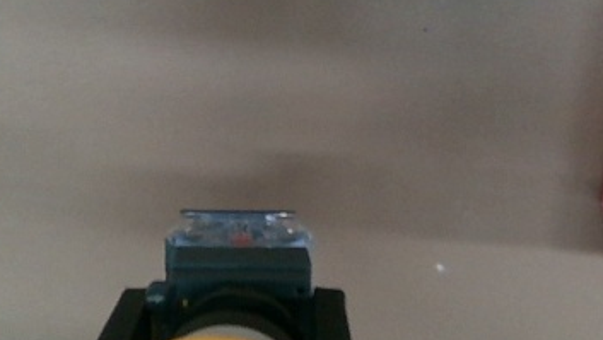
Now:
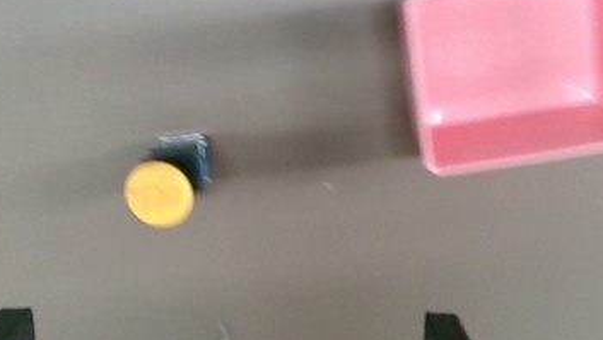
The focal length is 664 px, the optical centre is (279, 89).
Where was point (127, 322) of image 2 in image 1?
out of view
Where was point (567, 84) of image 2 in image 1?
out of view
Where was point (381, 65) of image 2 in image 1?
[585, 99]
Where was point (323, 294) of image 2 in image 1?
out of view
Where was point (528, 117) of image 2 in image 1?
out of view
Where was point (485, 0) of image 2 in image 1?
out of view
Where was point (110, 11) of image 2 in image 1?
out of view
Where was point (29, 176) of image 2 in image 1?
out of view
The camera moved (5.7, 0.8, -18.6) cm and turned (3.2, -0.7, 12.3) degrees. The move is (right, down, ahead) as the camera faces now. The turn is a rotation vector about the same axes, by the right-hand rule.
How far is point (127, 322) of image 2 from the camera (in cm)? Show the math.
Match in image 1: out of view, so can't triangulate
Depth by eye: about 48.9 cm
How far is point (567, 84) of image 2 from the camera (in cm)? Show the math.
Match in image 1: out of view, so can't triangulate
Depth by eye: about 45.4 cm
